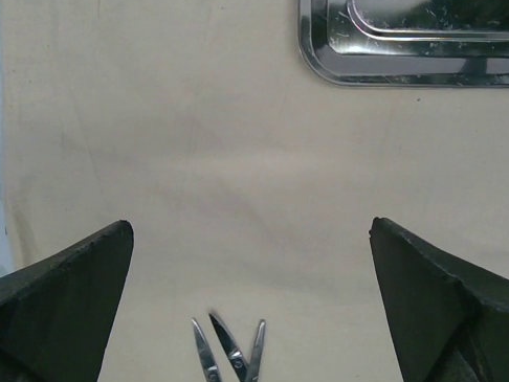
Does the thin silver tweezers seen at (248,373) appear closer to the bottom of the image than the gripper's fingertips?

Yes

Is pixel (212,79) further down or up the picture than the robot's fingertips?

Up

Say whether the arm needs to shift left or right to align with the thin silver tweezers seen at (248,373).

Left

